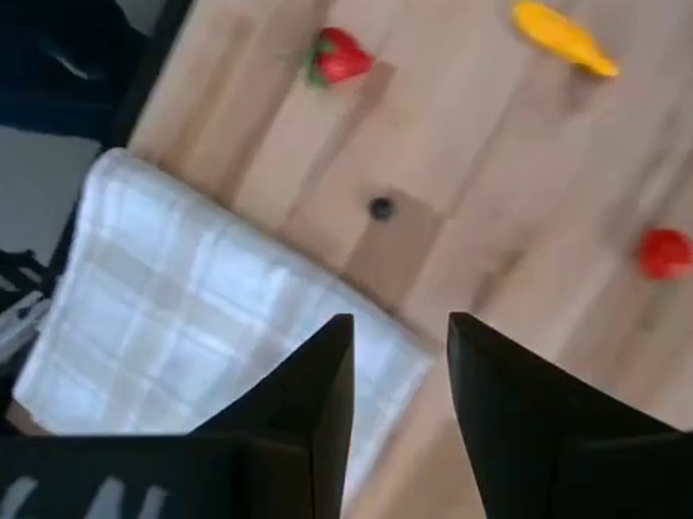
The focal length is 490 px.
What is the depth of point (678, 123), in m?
0.253
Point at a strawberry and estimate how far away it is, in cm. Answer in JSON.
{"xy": [339, 60], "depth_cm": 27.6}
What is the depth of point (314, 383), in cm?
7.1
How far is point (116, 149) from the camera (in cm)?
32.7
